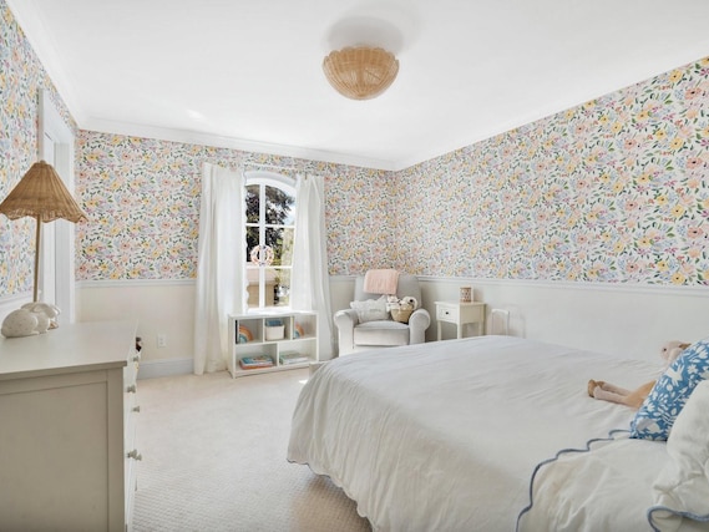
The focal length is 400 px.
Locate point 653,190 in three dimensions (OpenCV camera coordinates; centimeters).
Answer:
(198, -50, 254)

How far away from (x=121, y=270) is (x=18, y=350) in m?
2.71

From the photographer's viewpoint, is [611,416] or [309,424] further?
[309,424]

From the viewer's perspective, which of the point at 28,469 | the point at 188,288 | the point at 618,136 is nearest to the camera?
the point at 28,469

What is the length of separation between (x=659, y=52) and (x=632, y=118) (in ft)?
1.34

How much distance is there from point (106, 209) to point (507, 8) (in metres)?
3.61

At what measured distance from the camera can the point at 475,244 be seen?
395 centimetres

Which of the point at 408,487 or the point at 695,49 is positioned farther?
the point at 695,49

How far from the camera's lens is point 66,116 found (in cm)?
314

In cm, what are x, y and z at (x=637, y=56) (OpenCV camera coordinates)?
(180, -133, 245)

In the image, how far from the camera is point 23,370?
107 cm

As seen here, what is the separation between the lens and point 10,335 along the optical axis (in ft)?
5.10

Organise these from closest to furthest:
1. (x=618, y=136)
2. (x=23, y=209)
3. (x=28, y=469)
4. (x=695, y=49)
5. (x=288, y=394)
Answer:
(x=28, y=469) < (x=23, y=209) < (x=695, y=49) < (x=618, y=136) < (x=288, y=394)

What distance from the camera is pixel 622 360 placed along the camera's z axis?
1919 mm

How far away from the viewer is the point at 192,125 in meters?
3.78

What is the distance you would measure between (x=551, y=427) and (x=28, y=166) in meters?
2.69

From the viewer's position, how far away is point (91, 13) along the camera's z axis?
2.14 metres

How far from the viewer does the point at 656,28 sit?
2139mm

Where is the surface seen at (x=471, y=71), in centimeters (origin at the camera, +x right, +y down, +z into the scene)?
(81, -133, 267)

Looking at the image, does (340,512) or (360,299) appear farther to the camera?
(360,299)

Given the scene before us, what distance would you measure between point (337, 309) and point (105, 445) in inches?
144

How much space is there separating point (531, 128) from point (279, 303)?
3131 millimetres

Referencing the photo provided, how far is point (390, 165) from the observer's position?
16.6ft
